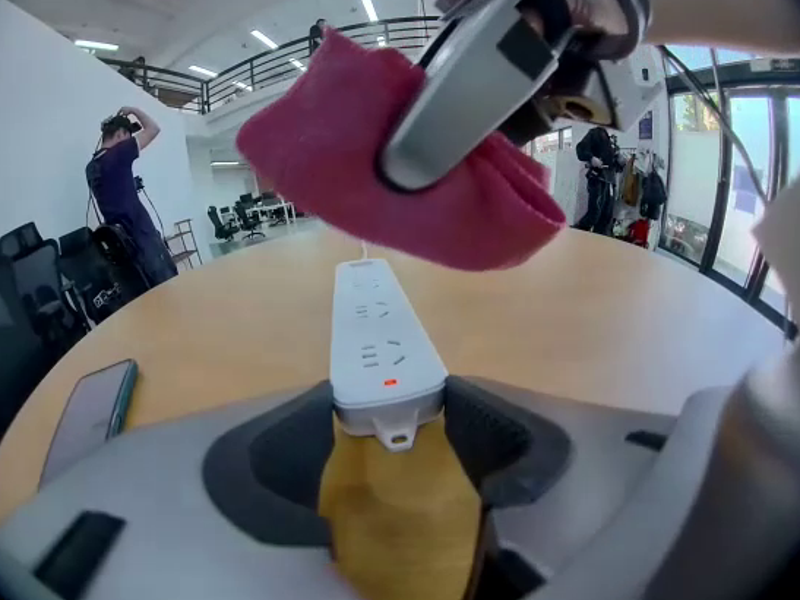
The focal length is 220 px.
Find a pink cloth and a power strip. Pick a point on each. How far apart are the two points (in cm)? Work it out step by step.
Pink cloth: pixel (313, 144), depth ≈ 9.1 cm
Power strip: pixel (388, 373), depth ≈ 8.1 cm
Offset across the image ≈ 10.5 cm
Depth offset = 9.1 - 8.1 = 1.0 cm
Distance = √(offset across the image² + depth offset²) = √(10.5² + 1.0²) = 10.5 cm
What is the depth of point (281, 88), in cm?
246.4
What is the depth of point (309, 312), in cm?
22.3
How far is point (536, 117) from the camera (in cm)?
10.2
